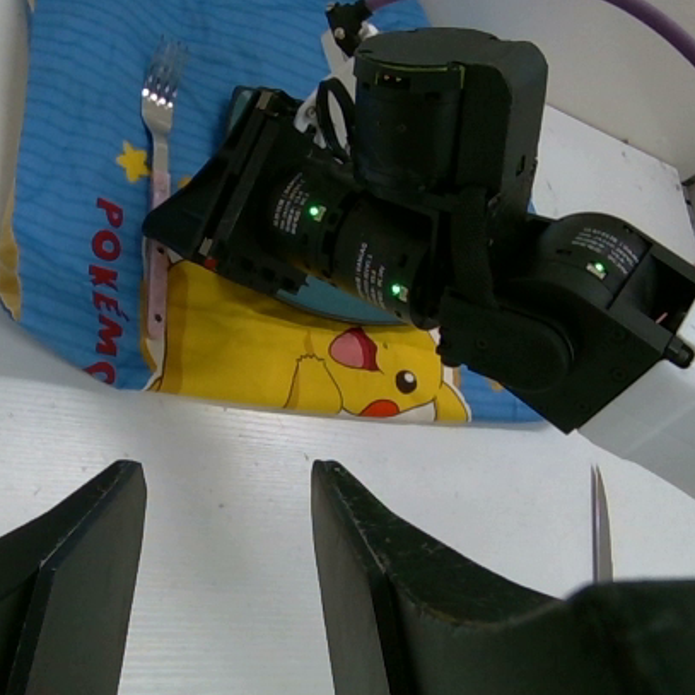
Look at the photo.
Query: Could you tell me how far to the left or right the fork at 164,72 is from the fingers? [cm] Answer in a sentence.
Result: Measured sideways from the fingers, the position of the fork at 164,72 is 5.3cm left.
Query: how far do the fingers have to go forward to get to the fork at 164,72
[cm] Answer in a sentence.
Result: Along where the gripper points, the separation between its tips and the fork at 164,72 is 39.2cm.
